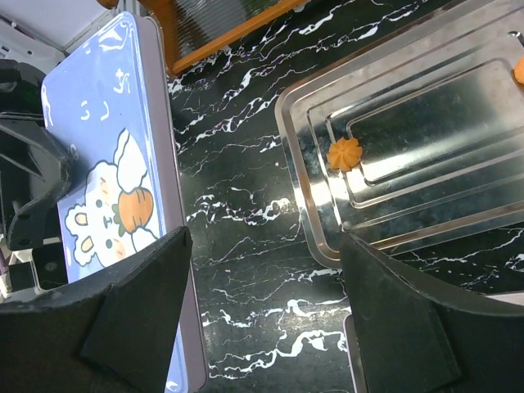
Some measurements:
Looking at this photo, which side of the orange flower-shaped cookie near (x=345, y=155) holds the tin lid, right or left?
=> left
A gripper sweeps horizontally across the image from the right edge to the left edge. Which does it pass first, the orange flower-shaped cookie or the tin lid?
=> the orange flower-shaped cookie
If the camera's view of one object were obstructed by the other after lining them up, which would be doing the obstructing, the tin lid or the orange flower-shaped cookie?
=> the tin lid
